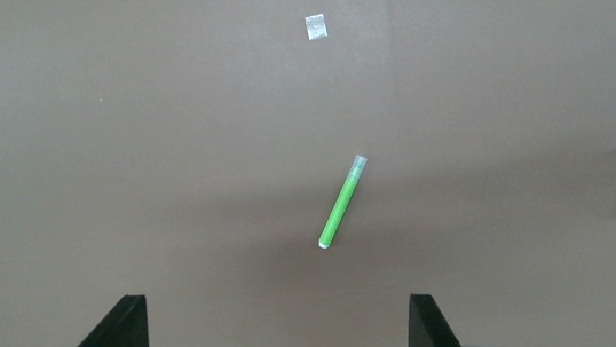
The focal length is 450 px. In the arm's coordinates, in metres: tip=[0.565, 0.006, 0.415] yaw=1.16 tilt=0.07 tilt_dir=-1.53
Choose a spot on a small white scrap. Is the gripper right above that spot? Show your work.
Small white scrap: pixel (315, 22)
Where the gripper would land: (319, 147)
Error right in the image ~ -0.002 m
Error up in the image ~ 0.156 m
Image right, in the arm's axes = (cos(yaw), sin(yaw)) = (cos(1.16), sin(1.16)) = (0.399, 0.917)
Image up, in the arm's axes = (-sin(yaw), cos(yaw)) = (-0.917, 0.399)
Move = error right * image right + error up * image up = -0.002 * (0.399, 0.917) + 0.156 * (-0.917, 0.399) = (-0.144, 0.060) m
Target = tip + move = (0.565, 0.006) + (-0.144, 0.060) = (0.421, 0.066) m
Distance to move = sqrt((-0.144)**2 + 0.060**2) = 0.156 m
Lined up (within 0.02 m)? 0.156 >= 0.02, so no
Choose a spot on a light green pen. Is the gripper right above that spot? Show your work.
Light green pen: pixel (350, 183)
Where the gripper would land: (319, 147)
Error right in the image ~ 0.039 m
Error up in the image ~ -0.045 m
Image right, in the arm's axes = (cos(yaw), sin(yaw)) = (cos(1.16), sin(1.16)) = (0.399, 0.917)
Image up, in the arm's axes = (-sin(yaw), cos(yaw)) = (-0.917, 0.399)
Move = error right * image right + error up * image up = 0.039 * (0.399, 0.917) + (-0.045) * (-0.917, 0.399) = (0.057, 0.018) m
Target = tip + move = (0.565, 0.006) + (0.057, 0.018) = (0.622, 0.024) m
Distance to move = sqrt(0.057**2 + 0.018**2) = 0.060 m
Lined up (within 0.02 m)? 0.060 >= 0.02, so no
